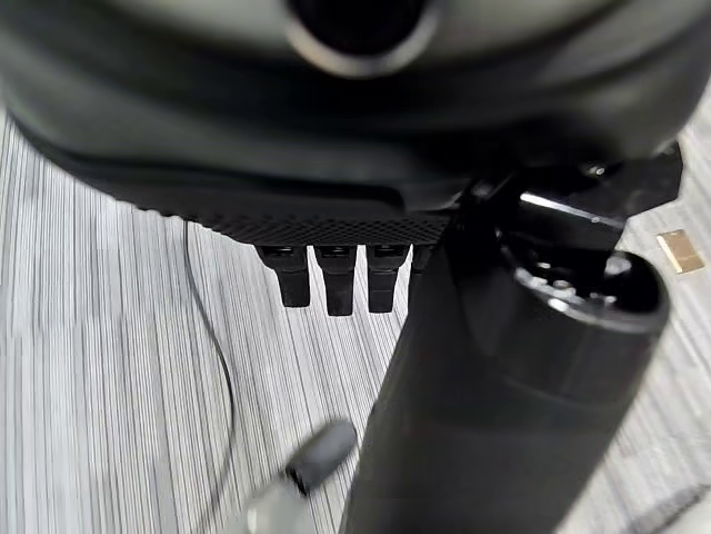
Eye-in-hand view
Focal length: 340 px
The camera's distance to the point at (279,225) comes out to 7.7 cm.
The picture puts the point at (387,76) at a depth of 4.4 cm.
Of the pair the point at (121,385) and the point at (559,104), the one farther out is the point at (121,385).
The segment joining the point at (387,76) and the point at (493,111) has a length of 1.6 cm.
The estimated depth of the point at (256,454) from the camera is 58.6 cm.
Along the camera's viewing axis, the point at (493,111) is 4.8 cm out.
